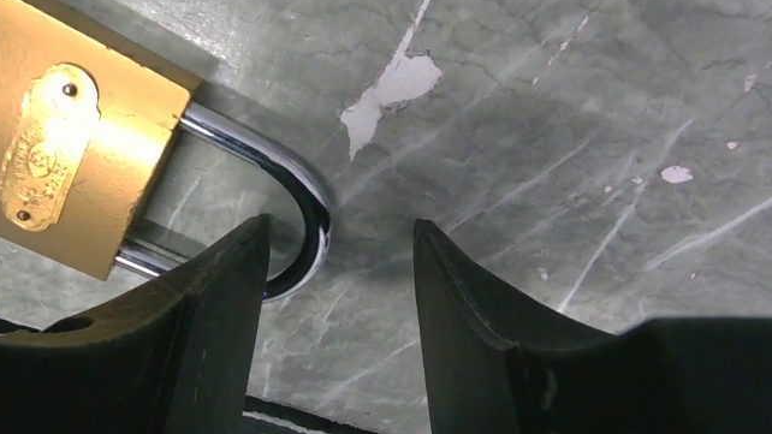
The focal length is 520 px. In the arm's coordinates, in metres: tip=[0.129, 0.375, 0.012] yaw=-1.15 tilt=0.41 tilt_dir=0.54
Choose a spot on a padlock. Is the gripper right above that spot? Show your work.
Padlock: pixel (63, 105)
Spot straight below the gripper: (338, 229)
Offset right in the picture ≈ -0.060 m
Offset up in the picture ≈ 0.043 m
Picture right, in the arm's axes = (cos(yaw), sin(yaw)) = (cos(-1.15), sin(-1.15)) = (0.408, -0.913)
Picture up, in the arm's axes = (-sin(yaw), cos(yaw)) = (0.913, 0.408)
Move = offset right · picture right + offset up · picture up = -0.060 · (0.408, -0.913) + 0.043 · (0.913, 0.408) = (0.015, 0.072) m
Goal = tip + move = (0.129, 0.375) + (0.015, 0.072) = (0.144, 0.447) m
Distance to move = √(0.015² + 0.072²) = 0.074 m
Lined up (within 0.02 m)? 0.074 ≥ 0.02, so no
